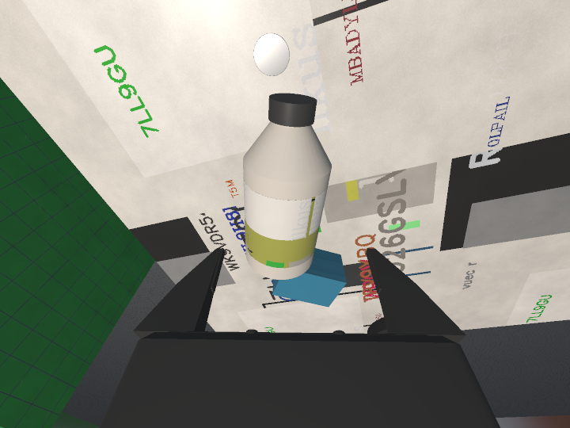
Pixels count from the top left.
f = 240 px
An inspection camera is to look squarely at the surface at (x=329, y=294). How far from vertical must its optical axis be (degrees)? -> 0°
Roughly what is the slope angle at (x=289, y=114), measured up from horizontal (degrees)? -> 6°
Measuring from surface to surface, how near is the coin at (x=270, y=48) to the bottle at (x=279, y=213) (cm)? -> 2 cm
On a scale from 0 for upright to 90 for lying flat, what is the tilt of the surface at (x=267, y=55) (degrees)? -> 90°
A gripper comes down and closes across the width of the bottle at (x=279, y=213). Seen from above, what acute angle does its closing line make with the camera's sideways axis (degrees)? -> 2°
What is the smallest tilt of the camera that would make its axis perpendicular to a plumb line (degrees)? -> 54°
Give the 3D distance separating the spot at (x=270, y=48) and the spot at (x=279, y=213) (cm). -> 11 cm
